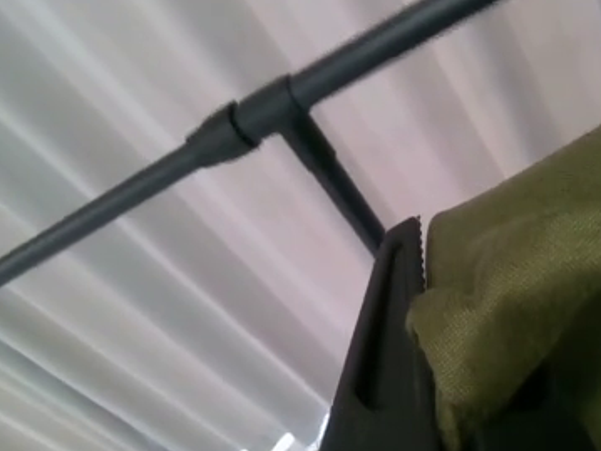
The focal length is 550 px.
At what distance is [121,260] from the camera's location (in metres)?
1.268

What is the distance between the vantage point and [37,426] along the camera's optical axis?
5.306ft

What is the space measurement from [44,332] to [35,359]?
94 millimetres

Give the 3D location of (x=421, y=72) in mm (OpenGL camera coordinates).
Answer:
(223, 278, -981)

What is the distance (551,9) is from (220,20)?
550mm

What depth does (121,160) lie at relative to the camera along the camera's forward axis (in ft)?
3.670

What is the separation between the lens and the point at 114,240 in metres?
1.231

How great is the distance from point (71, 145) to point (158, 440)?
960mm

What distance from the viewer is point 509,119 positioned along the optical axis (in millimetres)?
1003

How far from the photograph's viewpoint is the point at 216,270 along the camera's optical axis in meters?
1.294

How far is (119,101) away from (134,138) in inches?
3.06

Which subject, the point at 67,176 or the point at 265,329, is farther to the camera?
the point at 265,329

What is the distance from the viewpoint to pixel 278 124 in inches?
15.29

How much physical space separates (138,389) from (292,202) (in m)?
0.749

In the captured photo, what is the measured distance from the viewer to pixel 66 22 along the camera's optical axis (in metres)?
0.944

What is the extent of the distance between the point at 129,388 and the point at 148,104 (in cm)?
84.3

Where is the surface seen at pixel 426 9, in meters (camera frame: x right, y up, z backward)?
(0.078, 0.133, -0.332)

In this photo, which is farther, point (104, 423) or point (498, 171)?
point (104, 423)

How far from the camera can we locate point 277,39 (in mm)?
940

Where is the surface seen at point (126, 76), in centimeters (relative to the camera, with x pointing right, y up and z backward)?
(-29.2, 25.5, -99.5)

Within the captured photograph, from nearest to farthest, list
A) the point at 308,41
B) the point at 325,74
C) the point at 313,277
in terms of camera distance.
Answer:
the point at 325,74 < the point at 308,41 < the point at 313,277

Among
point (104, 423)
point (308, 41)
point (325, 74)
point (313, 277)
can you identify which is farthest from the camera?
point (104, 423)

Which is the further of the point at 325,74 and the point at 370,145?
the point at 370,145
